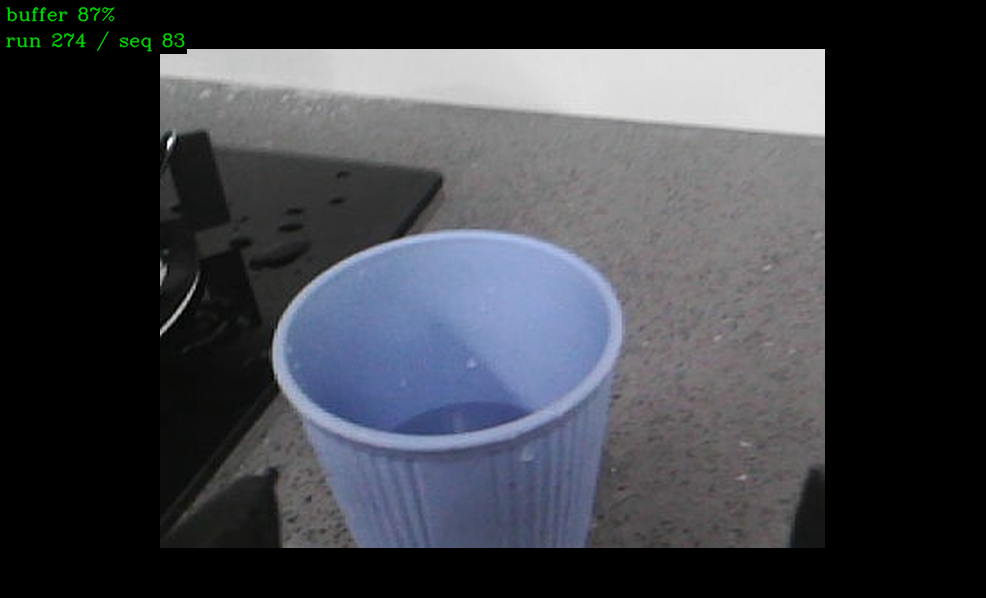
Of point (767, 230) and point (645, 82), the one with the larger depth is point (645, 82).
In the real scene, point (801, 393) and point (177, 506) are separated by 228 mm, point to point.
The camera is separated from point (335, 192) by 467 mm.
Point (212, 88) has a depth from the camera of 601 mm.
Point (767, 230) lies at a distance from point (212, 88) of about 382 mm.
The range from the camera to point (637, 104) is 529 mm.
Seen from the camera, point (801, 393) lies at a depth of 331 mm.
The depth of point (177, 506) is 300 mm.
